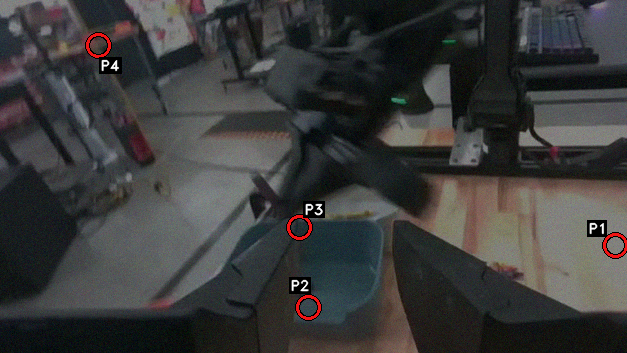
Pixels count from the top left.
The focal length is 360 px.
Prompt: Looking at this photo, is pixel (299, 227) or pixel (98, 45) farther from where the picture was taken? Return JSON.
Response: {"estimate": "pixel (98, 45)"}

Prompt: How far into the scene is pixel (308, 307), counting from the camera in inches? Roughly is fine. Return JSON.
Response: {"estimate_in": 19}

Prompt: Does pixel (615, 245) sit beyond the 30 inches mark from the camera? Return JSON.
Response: {"estimate": false}

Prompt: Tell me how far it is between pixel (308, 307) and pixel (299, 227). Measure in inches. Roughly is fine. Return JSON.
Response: {"estimate_in": 4}

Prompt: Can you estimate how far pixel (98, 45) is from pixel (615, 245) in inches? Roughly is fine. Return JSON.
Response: {"estimate_in": 158}

